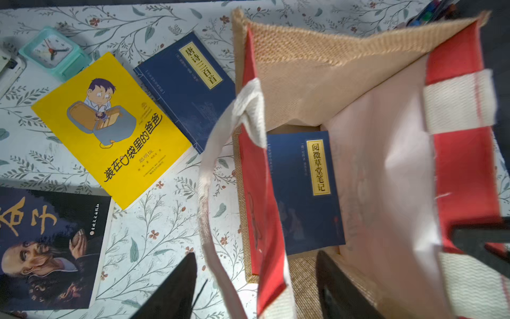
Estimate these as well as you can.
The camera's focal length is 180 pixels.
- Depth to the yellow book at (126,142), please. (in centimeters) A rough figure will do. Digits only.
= 29
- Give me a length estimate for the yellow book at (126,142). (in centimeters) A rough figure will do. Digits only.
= 21
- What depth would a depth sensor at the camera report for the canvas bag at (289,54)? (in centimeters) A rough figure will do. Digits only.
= 13
